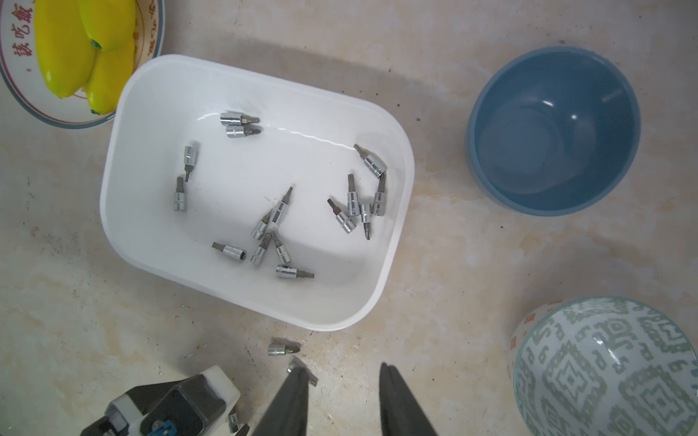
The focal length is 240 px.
[INFO] the blue bowl at x=611, y=113 sideways distance from gripper: 20 centimeters to the right
[INFO] jaw tip to the storage box at x=233, y=177 distance: 23 centimeters
[INFO] gripper advance to level with the blue bowl at x=611, y=113: 14 centimeters
